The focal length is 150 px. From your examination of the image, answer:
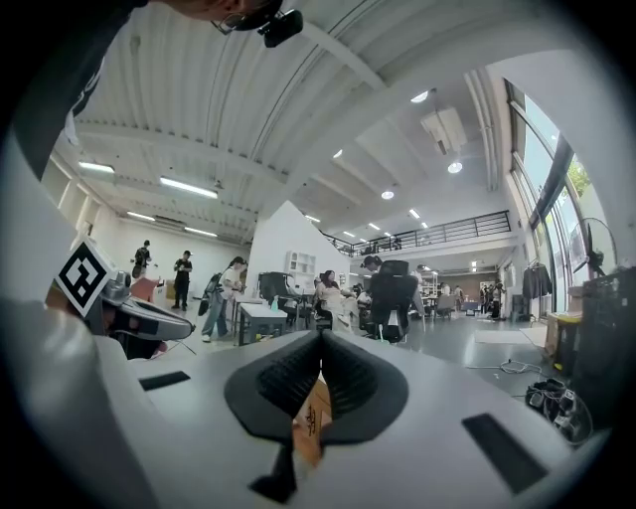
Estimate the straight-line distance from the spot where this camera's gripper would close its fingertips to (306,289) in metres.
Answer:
4.835

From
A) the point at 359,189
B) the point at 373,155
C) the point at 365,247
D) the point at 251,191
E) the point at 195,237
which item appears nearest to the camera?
the point at 251,191

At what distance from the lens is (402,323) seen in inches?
57.04

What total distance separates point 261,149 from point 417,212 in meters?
7.112

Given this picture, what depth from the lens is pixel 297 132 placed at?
1607mm

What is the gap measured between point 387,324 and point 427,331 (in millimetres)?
2382

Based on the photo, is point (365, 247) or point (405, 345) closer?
point (405, 345)

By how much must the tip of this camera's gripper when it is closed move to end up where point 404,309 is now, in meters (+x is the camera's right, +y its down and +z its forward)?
(0.909, 0.514, 1.367)

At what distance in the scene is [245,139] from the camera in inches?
65.41

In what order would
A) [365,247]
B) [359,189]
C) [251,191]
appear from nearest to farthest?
1. [251,191]
2. [359,189]
3. [365,247]

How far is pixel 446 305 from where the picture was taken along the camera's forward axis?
3.765 meters

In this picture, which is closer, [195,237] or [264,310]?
[264,310]

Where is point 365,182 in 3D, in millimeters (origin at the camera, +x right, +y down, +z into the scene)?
(2180, -3817, 7004)

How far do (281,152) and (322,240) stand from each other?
394.1cm

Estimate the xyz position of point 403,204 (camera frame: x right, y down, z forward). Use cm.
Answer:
(412.6, -269.8, 681.8)

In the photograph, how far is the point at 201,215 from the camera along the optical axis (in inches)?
158.89

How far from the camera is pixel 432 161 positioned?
4.761m

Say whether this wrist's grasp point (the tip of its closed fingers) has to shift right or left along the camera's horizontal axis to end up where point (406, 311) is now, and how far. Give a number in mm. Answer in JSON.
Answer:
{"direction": "right", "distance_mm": 940}

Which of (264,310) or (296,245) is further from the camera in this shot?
(296,245)

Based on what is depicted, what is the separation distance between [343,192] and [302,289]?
19.644 ft

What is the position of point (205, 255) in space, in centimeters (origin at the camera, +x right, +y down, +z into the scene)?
(-429.0, -6.2, 470.8)

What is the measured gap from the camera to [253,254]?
3604 mm

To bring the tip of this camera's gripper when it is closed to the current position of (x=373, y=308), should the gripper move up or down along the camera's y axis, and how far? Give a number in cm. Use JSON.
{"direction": "down", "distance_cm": 51.0}

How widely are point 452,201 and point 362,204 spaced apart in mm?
4900

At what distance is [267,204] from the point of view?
3.201 m

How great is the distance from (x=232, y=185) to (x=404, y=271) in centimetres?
346.8

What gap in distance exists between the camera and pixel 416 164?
523.7 cm
